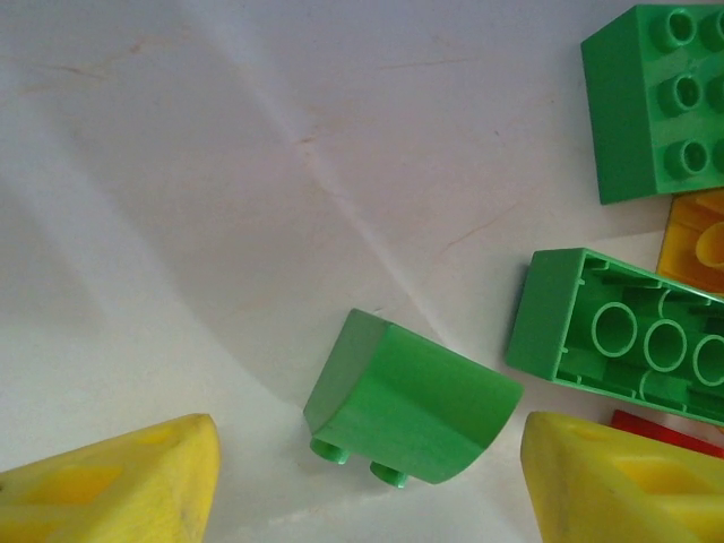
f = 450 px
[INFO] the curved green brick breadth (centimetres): 4
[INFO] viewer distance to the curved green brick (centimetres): 9
